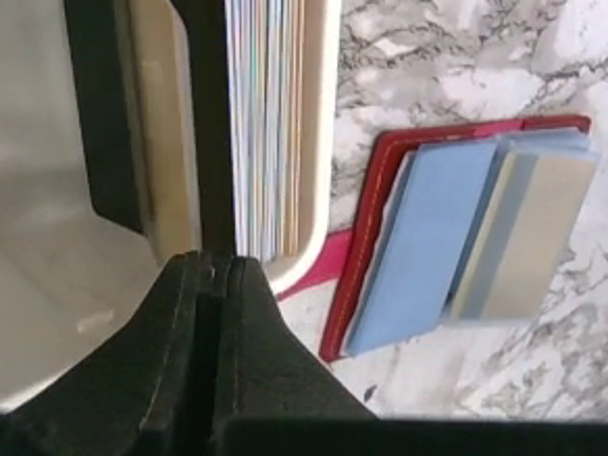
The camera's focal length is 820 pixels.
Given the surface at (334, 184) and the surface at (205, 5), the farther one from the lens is the surface at (334, 184).
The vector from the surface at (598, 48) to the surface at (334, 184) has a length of 17.7 cm.
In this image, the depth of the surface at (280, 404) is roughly 8.2 cm.
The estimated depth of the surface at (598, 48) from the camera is 40.2 cm.
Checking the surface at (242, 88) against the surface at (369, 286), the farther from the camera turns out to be the surface at (369, 286).
